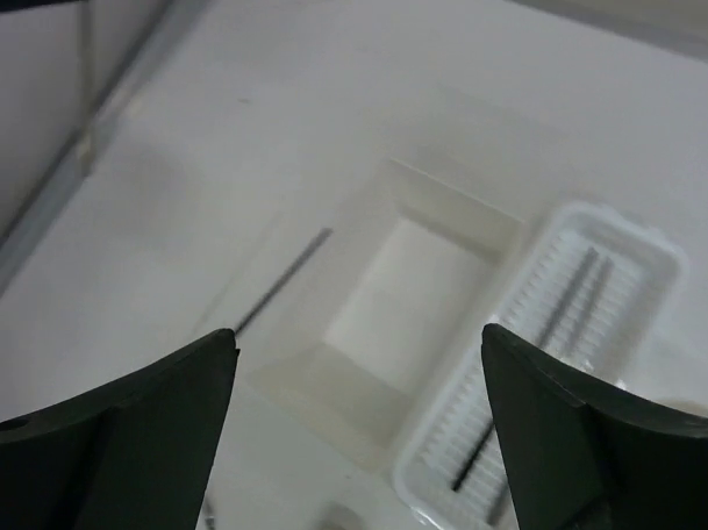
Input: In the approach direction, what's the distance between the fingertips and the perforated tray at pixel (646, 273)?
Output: 155 mm
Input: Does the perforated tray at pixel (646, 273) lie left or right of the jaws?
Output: right
